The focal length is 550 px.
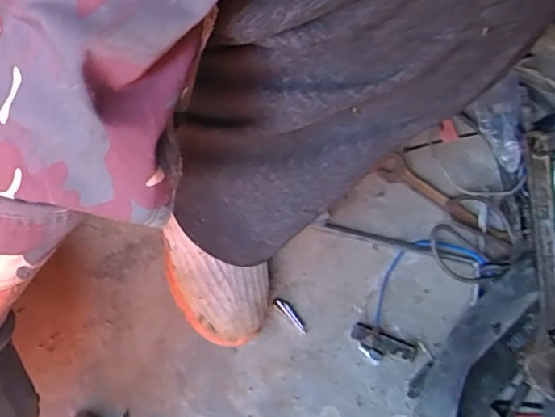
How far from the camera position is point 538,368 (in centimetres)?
64.1

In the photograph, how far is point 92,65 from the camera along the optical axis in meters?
0.22

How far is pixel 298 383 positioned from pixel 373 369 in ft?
0.27

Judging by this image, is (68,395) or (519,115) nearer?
(68,395)

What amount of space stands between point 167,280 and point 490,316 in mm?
339

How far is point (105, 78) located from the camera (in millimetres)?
224

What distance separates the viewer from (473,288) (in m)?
0.68

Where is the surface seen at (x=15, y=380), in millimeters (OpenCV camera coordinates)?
(-182, 120, 360)

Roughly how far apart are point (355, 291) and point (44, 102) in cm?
47.9

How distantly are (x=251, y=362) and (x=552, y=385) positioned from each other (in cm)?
30.6

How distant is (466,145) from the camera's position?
0.73 m

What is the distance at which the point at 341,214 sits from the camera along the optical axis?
666 millimetres

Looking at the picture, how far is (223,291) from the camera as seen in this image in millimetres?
567

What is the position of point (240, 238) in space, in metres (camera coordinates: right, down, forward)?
(-0.034, 0.025, 0.471)

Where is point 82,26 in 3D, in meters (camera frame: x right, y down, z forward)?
(-0.082, -0.077, 0.214)

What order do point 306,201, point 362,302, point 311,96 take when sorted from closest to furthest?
point 311,96 → point 306,201 → point 362,302

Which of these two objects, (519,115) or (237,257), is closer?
(237,257)

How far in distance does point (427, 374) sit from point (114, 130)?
1.627ft

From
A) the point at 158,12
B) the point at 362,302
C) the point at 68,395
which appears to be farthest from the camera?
the point at 362,302

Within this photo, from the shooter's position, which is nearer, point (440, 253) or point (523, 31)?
point (523, 31)

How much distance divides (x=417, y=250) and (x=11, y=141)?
20.26 inches

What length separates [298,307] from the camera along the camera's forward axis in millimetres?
637

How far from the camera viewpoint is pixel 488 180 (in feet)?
2.32
